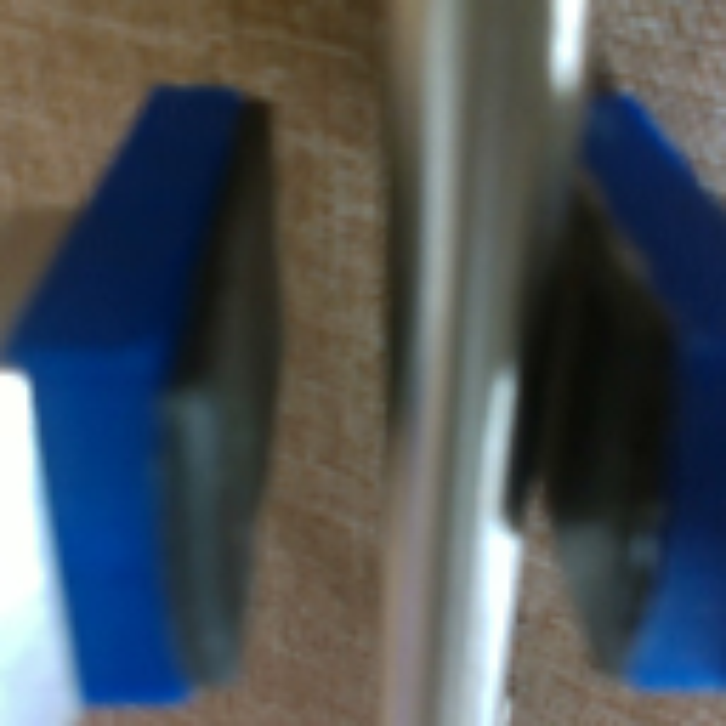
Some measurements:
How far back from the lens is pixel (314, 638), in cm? About 13.3 cm.
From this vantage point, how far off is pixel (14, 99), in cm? About 10.2 cm.
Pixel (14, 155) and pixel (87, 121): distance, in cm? About 1.4 cm.
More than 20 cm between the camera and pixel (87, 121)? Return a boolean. False
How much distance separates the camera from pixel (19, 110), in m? About 0.102 m.
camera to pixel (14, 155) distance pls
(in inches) About 4.1 in.
